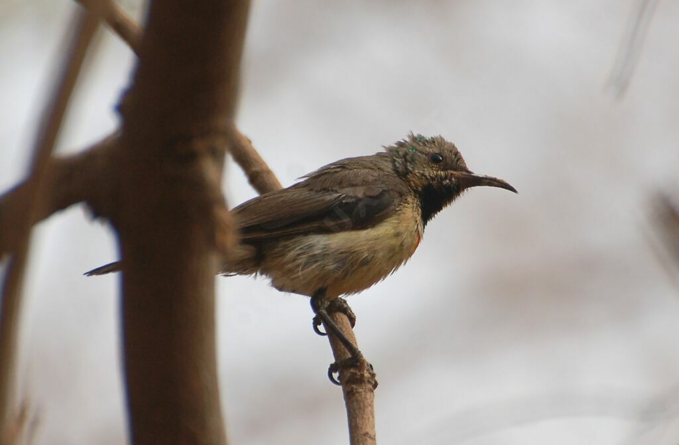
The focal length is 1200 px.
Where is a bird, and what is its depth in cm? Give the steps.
Location: (347, 223)
Edge pixels: (89, 274), (500, 179)
Apparent span = √((500 − 89)² + (274 − 179)²) = 422 px
Real span ≈ 9.8 cm
Depth = focal length × real span / apparent span = 1200 × 9.8 / 422 = 27.9 cm
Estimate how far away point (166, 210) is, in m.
0.151
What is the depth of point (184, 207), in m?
0.151
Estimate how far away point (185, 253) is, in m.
0.152
